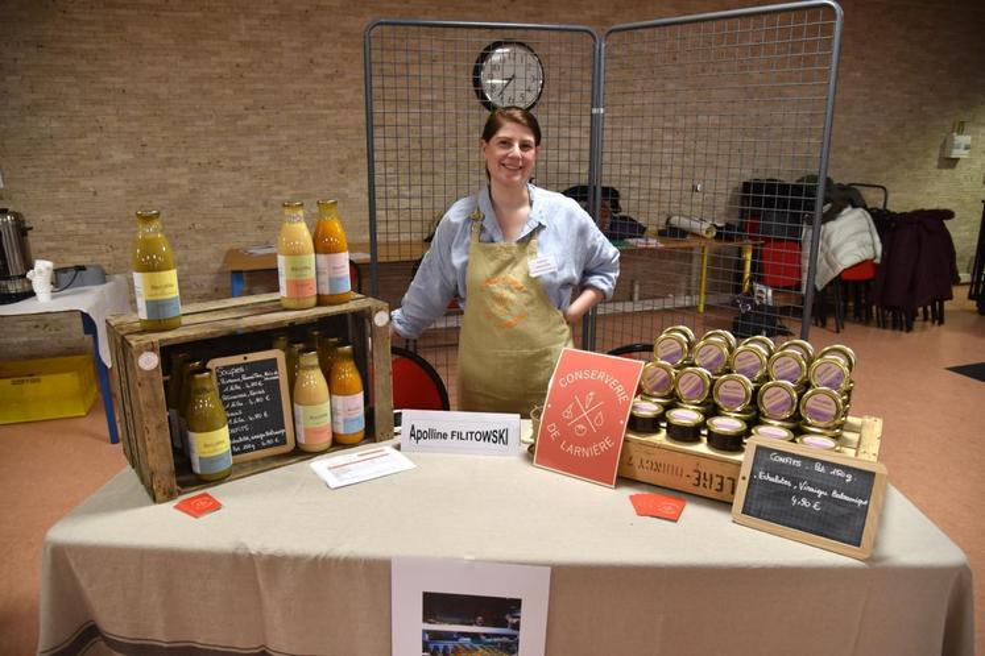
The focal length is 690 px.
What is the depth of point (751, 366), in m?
1.488
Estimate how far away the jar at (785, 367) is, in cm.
145.4
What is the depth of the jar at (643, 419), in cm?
142.0
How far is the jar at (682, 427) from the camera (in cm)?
138.4
